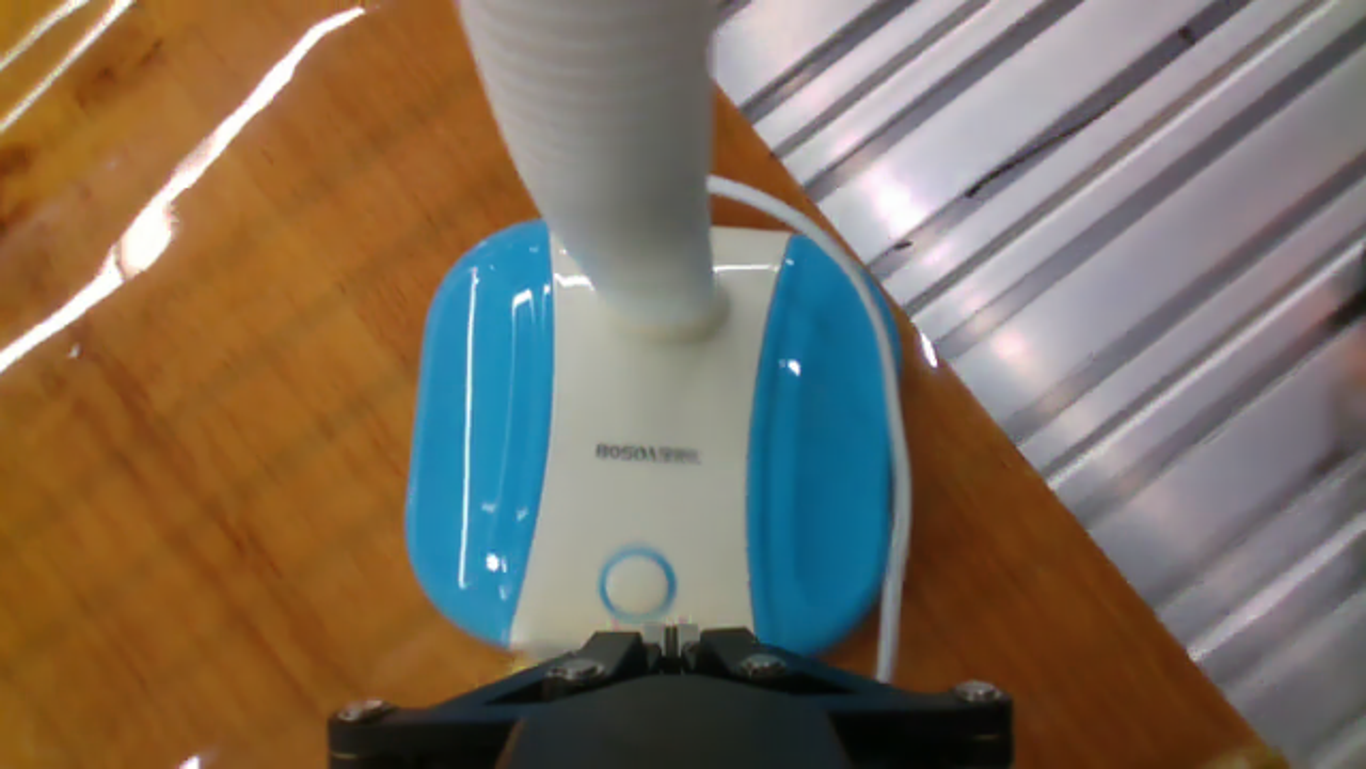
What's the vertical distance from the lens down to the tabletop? 36.3 centimeters
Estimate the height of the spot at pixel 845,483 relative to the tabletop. 2.6 centimeters
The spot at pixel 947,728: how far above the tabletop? 24.2 centimeters
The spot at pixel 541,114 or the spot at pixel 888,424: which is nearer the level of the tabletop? The spot at pixel 888,424
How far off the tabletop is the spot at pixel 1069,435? 0.0 centimeters
